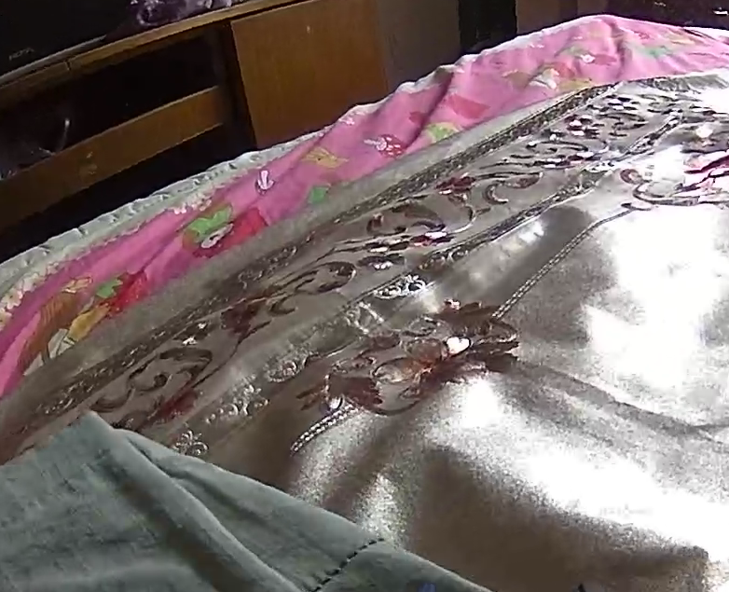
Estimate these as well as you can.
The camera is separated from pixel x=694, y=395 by 23 centimeters.
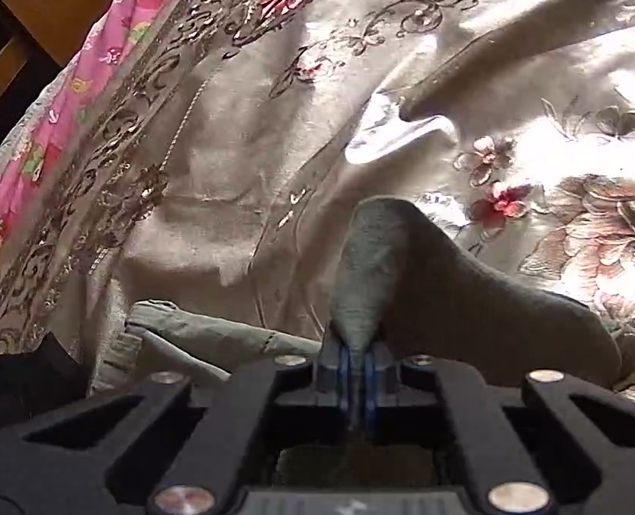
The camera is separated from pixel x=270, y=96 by 46 centimeters.
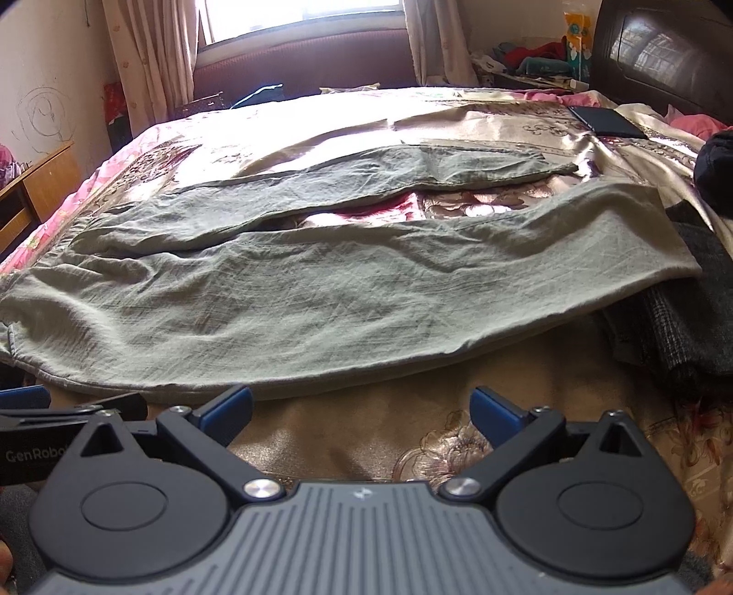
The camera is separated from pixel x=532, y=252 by 23 centimeters.
